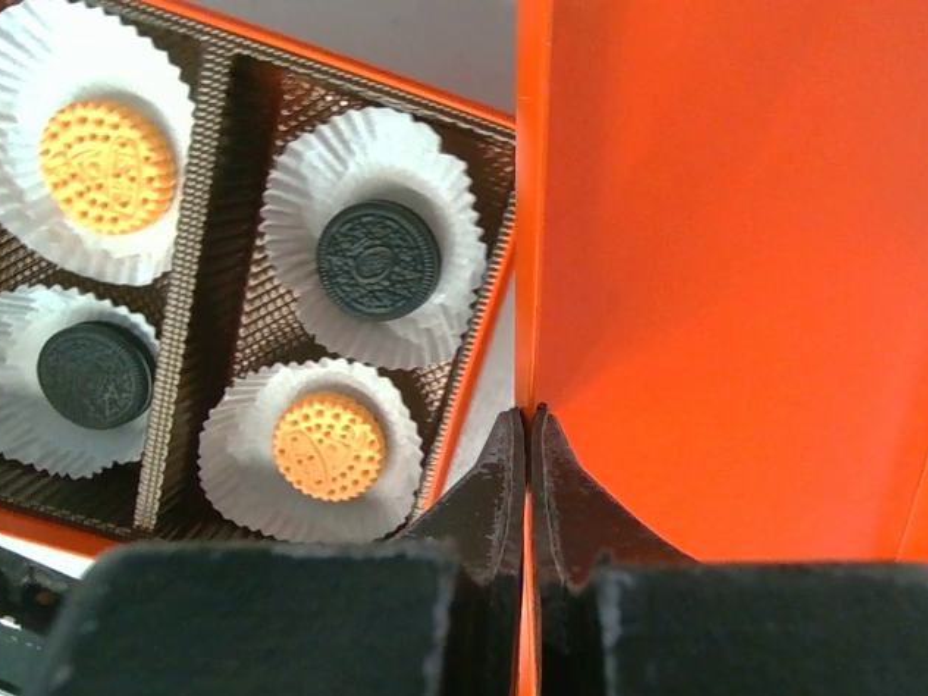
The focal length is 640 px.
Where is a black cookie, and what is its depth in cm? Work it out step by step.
Position in the image: (376, 256)
Edge pixels: (323, 287), (431, 233)
Size in pixels = √((431 - 323)² + (287 - 233)²) = 121 px
Physical size ≈ 4.6 cm
Depth = focal length · physical size / size in pixels = 640 · 4.6 / 121 = 24.3 cm
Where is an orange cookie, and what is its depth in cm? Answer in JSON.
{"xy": [107, 165], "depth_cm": 23.4}
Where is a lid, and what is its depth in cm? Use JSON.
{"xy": [796, 157], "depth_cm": 13.9}
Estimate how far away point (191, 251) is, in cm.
21.3
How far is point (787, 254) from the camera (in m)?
0.148
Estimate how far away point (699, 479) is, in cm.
17.1
